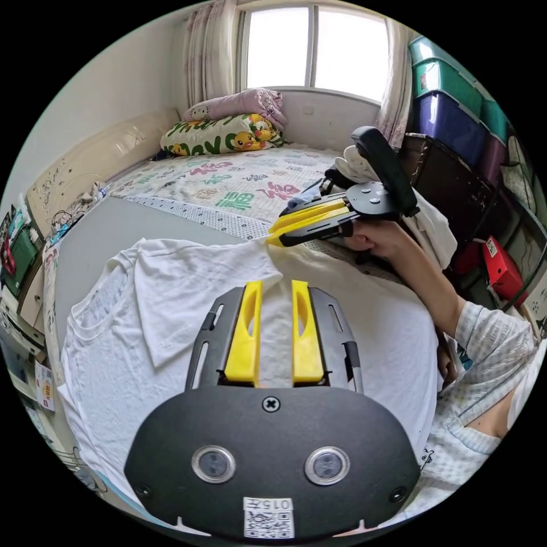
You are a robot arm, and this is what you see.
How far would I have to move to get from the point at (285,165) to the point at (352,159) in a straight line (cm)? 76.2 cm.
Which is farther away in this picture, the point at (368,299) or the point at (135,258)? The point at (135,258).
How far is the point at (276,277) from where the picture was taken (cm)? 32.9 cm.
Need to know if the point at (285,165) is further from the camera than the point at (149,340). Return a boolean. True
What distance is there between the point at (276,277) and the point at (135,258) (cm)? 44.0 cm.
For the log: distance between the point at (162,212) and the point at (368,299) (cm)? 80.4 cm.
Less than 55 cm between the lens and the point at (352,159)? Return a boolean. True
